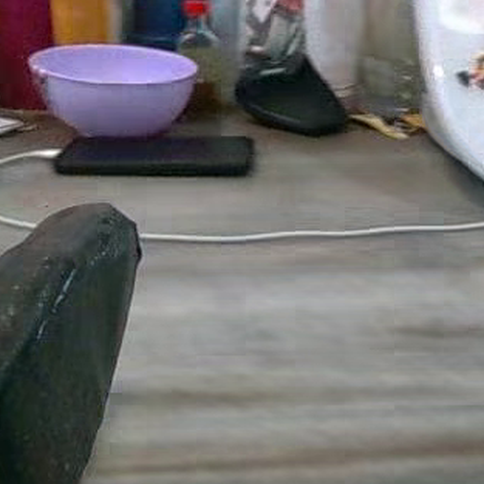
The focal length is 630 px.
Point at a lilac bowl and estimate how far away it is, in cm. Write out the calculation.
Position in the image: (104, 88)
Edge pixels: (40, 91), (190, 91)
Size in the image = 190 − 40 = 150 px
Real size ≈ 12.1 cm
Distance from the camera = focal length × real size / size in the image = 630 × 12.1 / 150 = 50.8 cm
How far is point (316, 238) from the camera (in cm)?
38.6
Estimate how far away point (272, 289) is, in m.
0.328
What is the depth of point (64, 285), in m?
0.072
